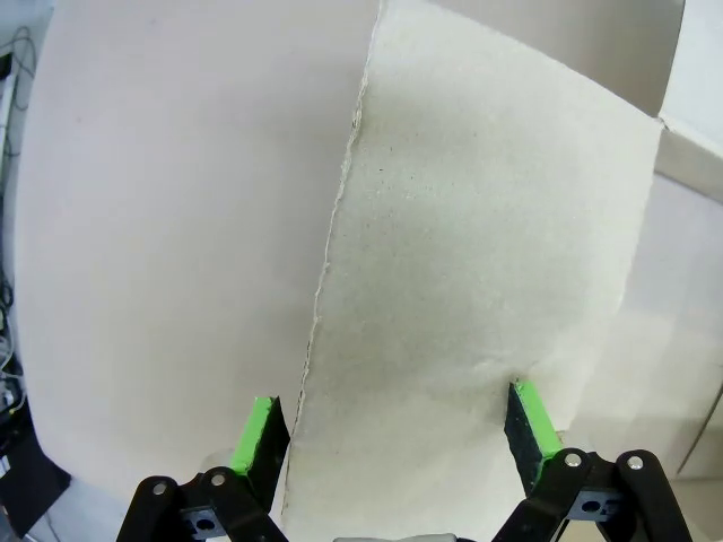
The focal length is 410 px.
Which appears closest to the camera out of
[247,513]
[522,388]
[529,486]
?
[247,513]

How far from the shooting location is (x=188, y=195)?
262mm

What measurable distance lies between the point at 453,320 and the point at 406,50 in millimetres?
83

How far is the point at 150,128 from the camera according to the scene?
25.3 cm

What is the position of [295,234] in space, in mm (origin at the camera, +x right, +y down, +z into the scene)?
(-43, -28, 261)

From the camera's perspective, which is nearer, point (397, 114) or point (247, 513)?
point (247, 513)

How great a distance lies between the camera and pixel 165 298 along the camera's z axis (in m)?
0.280

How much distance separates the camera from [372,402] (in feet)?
0.430

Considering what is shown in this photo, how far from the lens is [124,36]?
23.8cm

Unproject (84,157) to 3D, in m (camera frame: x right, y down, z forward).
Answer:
(-0.218, -0.094, 0.262)

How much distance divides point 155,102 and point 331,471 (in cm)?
26.3

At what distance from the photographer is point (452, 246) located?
12.0 cm

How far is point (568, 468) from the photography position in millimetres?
85

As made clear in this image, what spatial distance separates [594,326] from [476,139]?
84 millimetres

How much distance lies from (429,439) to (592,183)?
106 millimetres

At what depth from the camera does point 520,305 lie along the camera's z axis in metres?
0.129

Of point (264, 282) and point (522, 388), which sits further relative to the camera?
point (264, 282)

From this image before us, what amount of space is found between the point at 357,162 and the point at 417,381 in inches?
2.82

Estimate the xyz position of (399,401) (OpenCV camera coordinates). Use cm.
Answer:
(1.3, 4.1, 13.2)

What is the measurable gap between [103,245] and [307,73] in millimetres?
201

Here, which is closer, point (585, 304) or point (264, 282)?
point (585, 304)

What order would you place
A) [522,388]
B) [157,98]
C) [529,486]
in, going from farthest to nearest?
[157,98], [522,388], [529,486]

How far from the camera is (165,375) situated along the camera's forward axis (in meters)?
0.295
